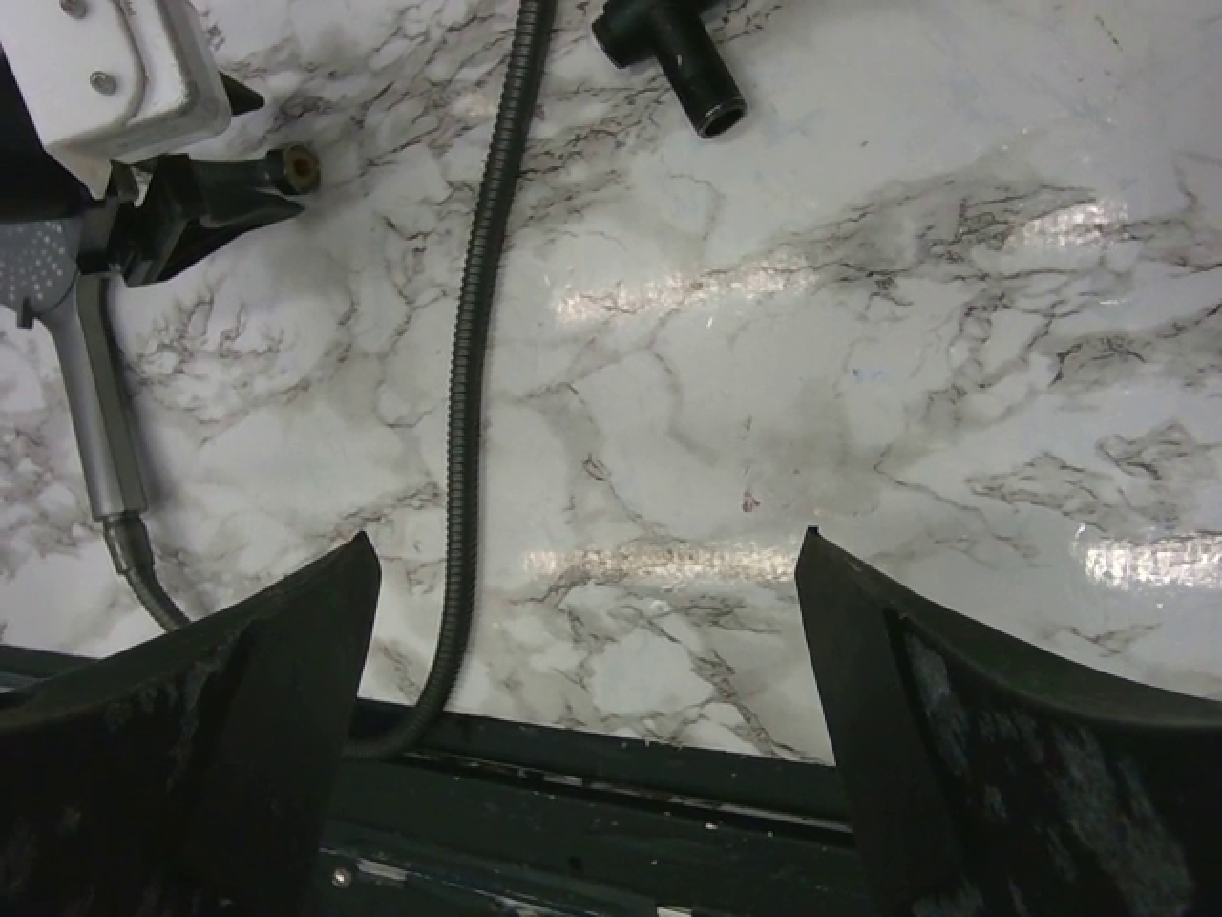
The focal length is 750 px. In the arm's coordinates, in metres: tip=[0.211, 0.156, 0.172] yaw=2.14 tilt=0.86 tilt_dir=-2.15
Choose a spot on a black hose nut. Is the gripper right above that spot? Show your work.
Black hose nut: pixel (634, 29)
Where the gripper would land: (780, 470)
Error right in the image ≈ -0.047 m
Error up in the image ≈ 0.163 m
Image right, in the arm's axes = (cos(yaw), sin(yaw)) = (cos(2.14), sin(2.14)) = (-0.539, 0.842)
Image up, in the arm's axes = (-sin(yaw), cos(yaw)) = (-0.842, -0.539)
Move = error right · image right + error up · image up = -0.047 · (-0.539, 0.842) + 0.163 · (-0.842, -0.539) = (-0.112, -0.127) m
New position = tip + move = (0.211, 0.156) + (-0.112, -0.127) = (0.099, 0.029) m
Length of the move = √((-0.112)² + (-0.127)²) = 0.169 m
Lined up (within 0.02 m)? 0.169 ≥ 0.02, so no
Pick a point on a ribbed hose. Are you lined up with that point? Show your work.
Ribbed hose: pixel (489, 230)
Where the gripper would land: (780, 470)
Error right in the image ≈ -0.122 m
Error up in the image ≈ 0.101 m
Image right, in the arm's axes = (cos(yaw), sin(yaw)) = (cos(2.14), sin(2.14)) = (-0.539, 0.842)
Image up, in the arm's axes = (-sin(yaw), cos(yaw)) = (-0.842, -0.539)
Move = error right · image right + error up · image up = -0.122 · (-0.539, 0.842) + 0.101 · (-0.842, -0.539) = (-0.019, -0.157) m
New position = tip + move = (0.211, 0.156) + (-0.019, -0.157) = (0.192, -0.001) m
Length of the move = √((-0.019)² + (-0.157)²) = 0.158 m
Lined up (within 0.02 m)? 0.158 ≥ 0.02, so no
